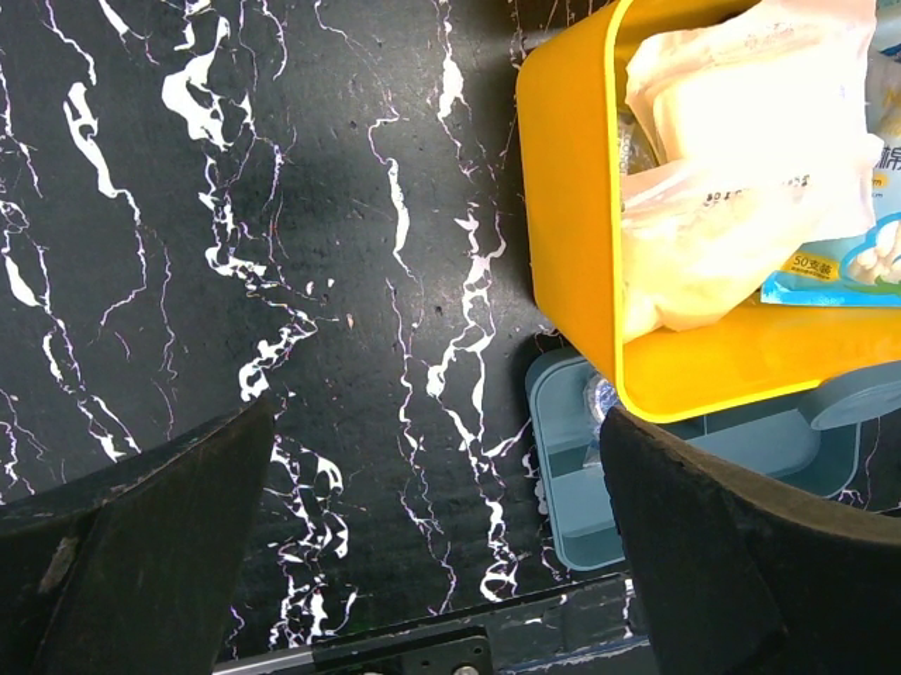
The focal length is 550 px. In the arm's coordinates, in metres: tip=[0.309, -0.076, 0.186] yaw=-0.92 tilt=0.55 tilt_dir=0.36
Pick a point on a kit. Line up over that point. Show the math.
Kit: at (593, 280)
Spot straight below the gripper: (385, 273)
Error right in the picture: about 0.075 m
Error up in the picture: about 0.017 m
Picture right, in the arm's axes = (cos(yaw), sin(yaw)) = (cos(-0.92), sin(-0.92)) = (0.606, -0.796)
Picture up, in the arm's axes = (-sin(yaw), cos(yaw)) = (0.796, 0.606)
Move = error right * picture right + error up * picture up = 0.075 * (0.606, -0.796) + 0.017 * (0.796, 0.606) = (0.059, -0.049) m
New position = tip + move = (0.309, -0.076) + (0.059, -0.049) = (0.368, -0.125) m
Distance to move = sqrt(0.059^2 + (-0.049)^2) = 0.077 m
Lined up before moving (within 0.02 m)? 0.077 >= 0.02, so no
